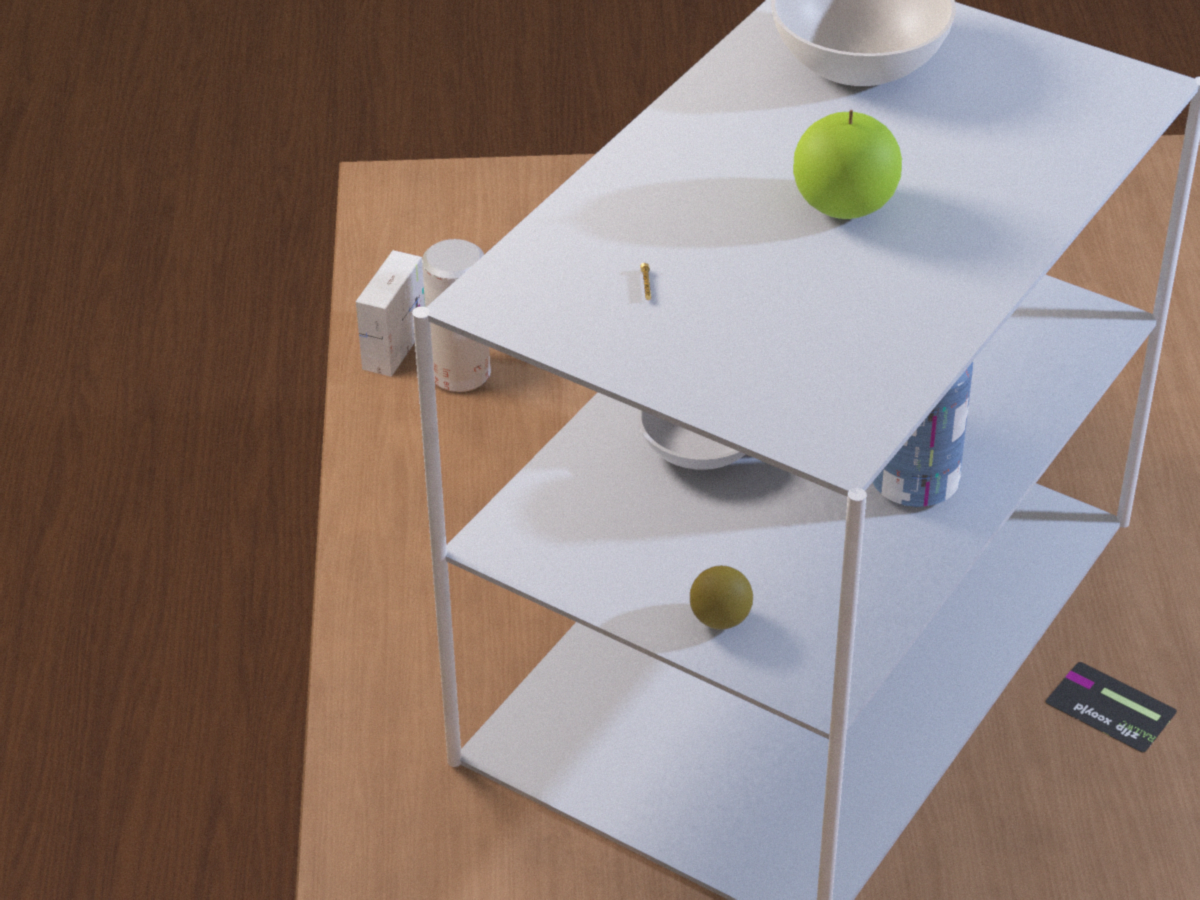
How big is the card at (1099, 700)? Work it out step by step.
Actual size: about 8.4 cm
Edges: (1061, 681), (1160, 731)
Size in the image = sqrt((1160 - 1061)^2 + (731 - 681)^2) = 111 px
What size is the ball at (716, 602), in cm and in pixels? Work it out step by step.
Actual size: about 4.2 cm
Edges: (699, 620), (743, 575)
Size in the image = sqrt((743 - 699)^2 + (620 - 575)^2) = 63 px
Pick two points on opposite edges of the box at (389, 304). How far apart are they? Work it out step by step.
Actual size: about 10.7 cm
Edges: (373, 371), (403, 253)
Size in the image = sqrt((403 - 373)^2 + (371 - 253)^2) = 122 px
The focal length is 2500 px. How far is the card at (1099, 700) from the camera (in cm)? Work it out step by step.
Distance from the camera = focal length * actual size / size in the image = 2500 * 8.4 / 111 = 189.2 cm
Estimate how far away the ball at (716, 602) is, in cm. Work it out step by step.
Distance from the camera = focal length * actual size / size in the image = 2500 * 4.2 / 63 = 166.7 cm
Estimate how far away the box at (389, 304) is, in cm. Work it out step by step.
Distance from the camera = focal length * actual size / size in the image = 2500 * 10.7 / 122 = 219.3 cm
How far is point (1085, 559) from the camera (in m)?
2.027
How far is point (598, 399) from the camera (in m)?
1.852
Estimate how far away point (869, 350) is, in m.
1.558
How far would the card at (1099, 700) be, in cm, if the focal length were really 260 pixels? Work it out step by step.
Distance from the camera = focal length * actual size / size in the image = 260 * 8.4 / 111 = 19.7 cm
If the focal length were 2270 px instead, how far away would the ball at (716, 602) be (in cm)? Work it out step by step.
Distance from the camera = focal length * actual size / size in the image = 2270 * 4.2 / 63 = 151.3 cm
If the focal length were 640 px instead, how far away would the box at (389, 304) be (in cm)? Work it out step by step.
Distance from the camera = focal length * actual size / size in the image = 640 * 10.7 / 122 = 56.1 cm
